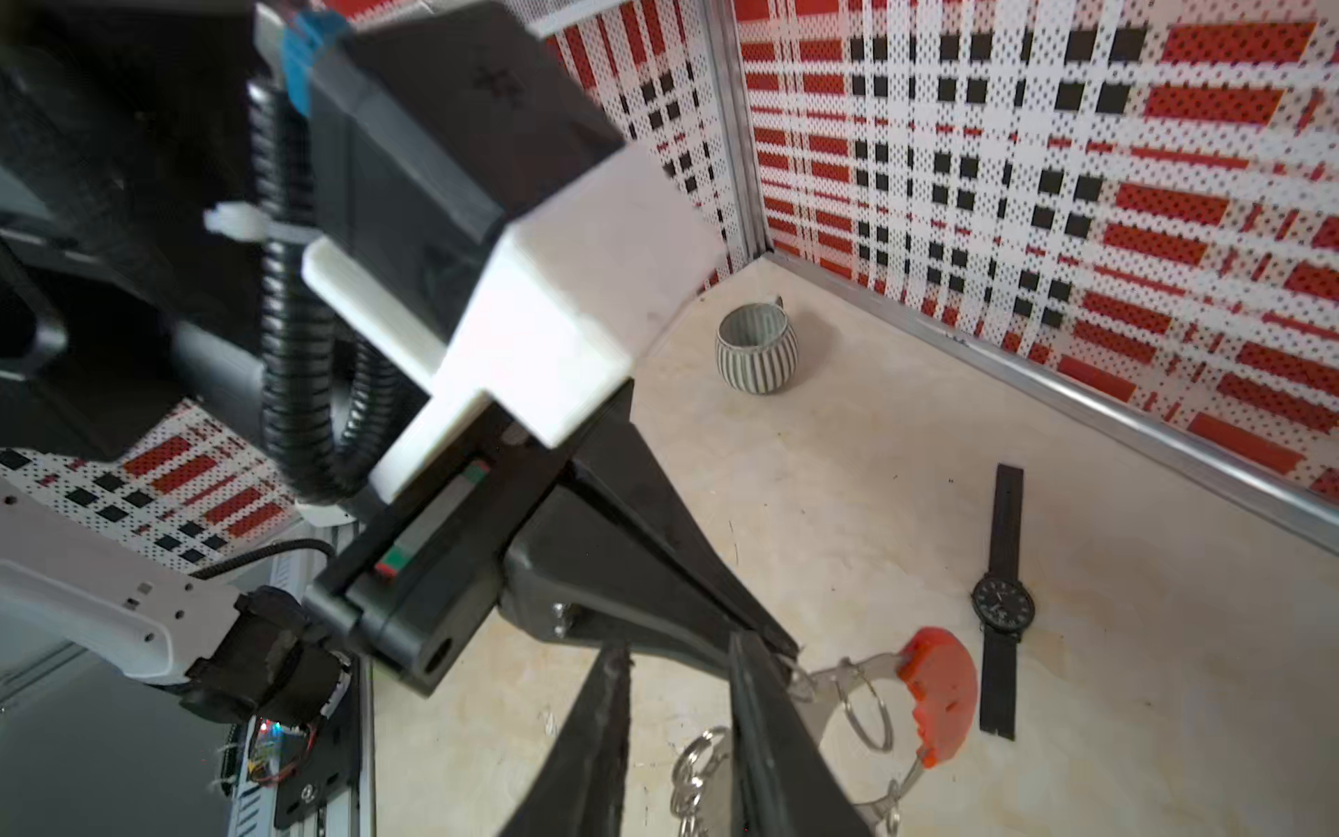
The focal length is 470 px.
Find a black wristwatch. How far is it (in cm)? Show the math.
Pixel: (1001, 600)
Edge pixels: (995, 489), (1012, 739)
Span in pixels = √((1012 − 995)² + (739 − 489)²) = 251 px
Real span ≈ 19.0 cm
Distance from the camera = focal length × real span / span in pixels = 470 × 19.0 / 251 = 35.6 cm
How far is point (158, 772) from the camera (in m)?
0.480
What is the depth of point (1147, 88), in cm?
34.2
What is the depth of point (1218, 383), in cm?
40.3
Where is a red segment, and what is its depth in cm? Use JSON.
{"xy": [1211, 428], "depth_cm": 42.3}
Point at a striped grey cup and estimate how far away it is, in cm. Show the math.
Pixel: (760, 356)
Edge pixels: (744, 305), (767, 393)
Span in pixels = √((767 − 744)² + (393 − 305)²) = 91 px
Real span ≈ 11.0 cm
Distance from the camera = focal length × real span / span in pixels = 470 × 11.0 / 91 = 56.8 cm
